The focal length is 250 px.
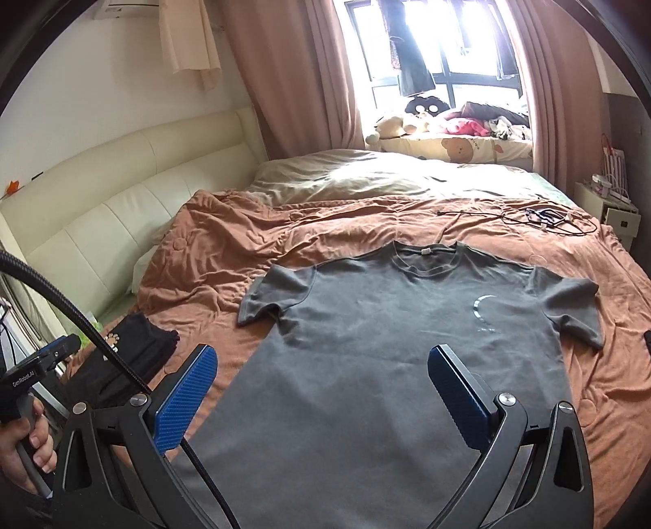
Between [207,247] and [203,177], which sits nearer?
[207,247]

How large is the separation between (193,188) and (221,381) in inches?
39.85

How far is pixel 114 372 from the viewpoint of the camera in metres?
0.380

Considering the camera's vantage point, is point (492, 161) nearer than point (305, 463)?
No

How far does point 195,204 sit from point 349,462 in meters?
0.913

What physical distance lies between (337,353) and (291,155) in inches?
55.38

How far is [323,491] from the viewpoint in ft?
0.709

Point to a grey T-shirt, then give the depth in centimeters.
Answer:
[407,346], 40.4 centimeters

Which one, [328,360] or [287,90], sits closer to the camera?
[328,360]

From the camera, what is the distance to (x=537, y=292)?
40.4 cm

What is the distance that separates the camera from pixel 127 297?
752mm

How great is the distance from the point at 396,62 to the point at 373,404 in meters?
1.941

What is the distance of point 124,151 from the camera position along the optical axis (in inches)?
29.33

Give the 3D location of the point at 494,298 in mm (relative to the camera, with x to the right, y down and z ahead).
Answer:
(351, 47, 438)

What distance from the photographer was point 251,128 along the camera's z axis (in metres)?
1.443

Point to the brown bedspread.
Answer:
[285,232]

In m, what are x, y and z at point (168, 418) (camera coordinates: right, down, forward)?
(-0.049, 0.046, 0.062)

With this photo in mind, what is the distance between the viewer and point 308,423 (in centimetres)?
31.0

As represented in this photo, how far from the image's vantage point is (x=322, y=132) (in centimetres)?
132.3
